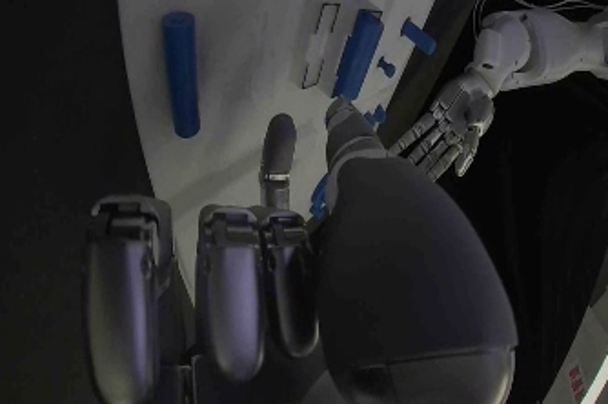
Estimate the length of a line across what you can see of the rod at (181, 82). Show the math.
Actual size: about 5.0 cm
Endpoints: (176, 11), (185, 137)
Apparent size = sqrt((185 - 176)^2 + (137 - 11)^2) = 126 px
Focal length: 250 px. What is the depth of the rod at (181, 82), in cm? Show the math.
Distance = focal length * actual size / apparent size = 250 * 5.0 / 126 = 9.9 cm
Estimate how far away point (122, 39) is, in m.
0.08
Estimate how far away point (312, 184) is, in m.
0.33
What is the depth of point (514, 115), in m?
0.73
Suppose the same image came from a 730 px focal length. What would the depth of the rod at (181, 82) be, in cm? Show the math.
Distance = focal length * actual size / apparent size = 730 * 5.0 / 126 = 29.0 cm
